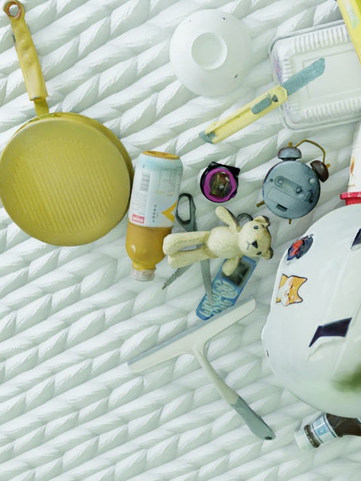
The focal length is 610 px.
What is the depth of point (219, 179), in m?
0.875
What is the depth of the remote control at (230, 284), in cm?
94.0
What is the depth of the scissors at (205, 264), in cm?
92.0
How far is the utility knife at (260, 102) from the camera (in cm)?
83.9
